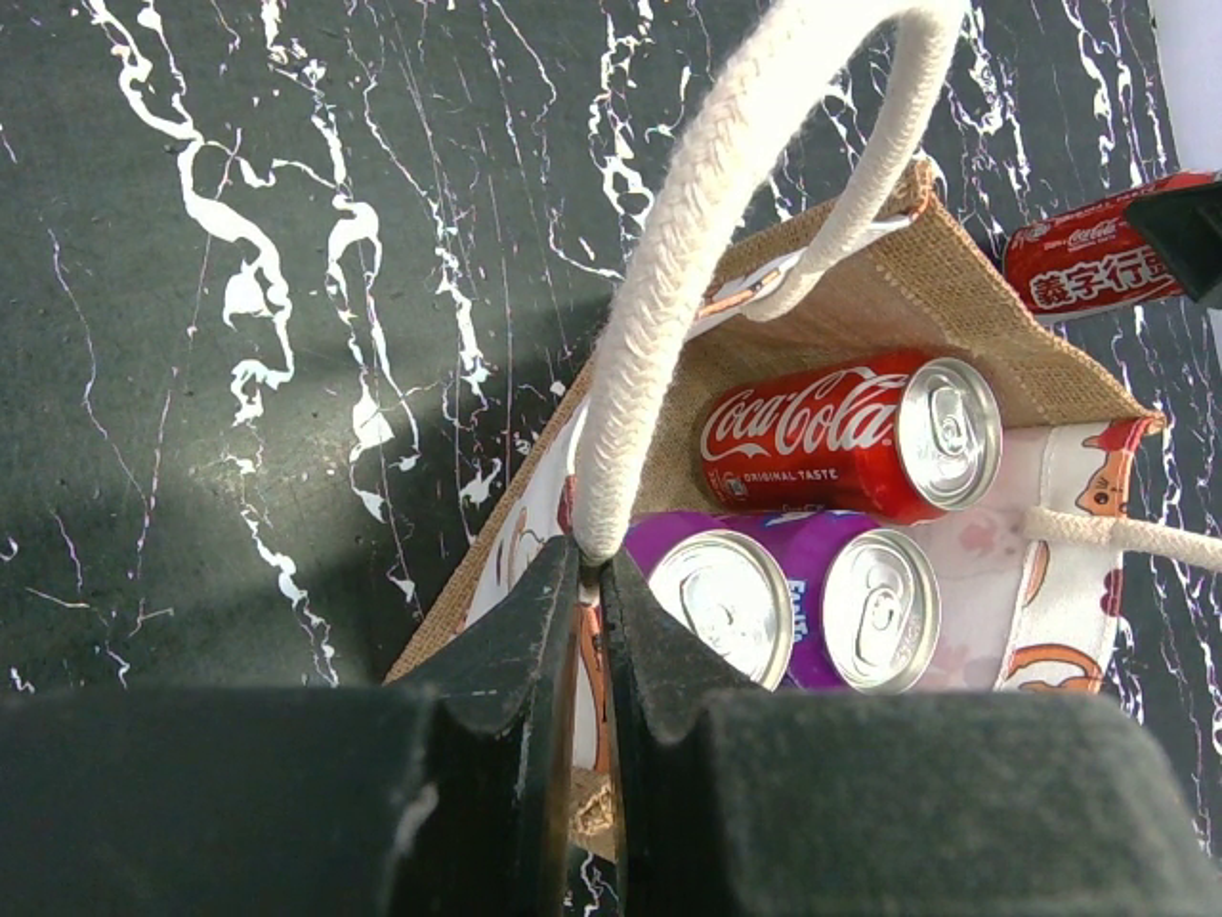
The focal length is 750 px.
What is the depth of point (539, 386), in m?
0.31
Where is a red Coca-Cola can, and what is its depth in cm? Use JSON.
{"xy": [841, 436], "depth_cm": 25.8}
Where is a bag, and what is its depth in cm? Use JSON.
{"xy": [898, 287], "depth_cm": 23.2}
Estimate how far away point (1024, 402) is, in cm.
25.9
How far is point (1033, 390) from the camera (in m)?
0.25
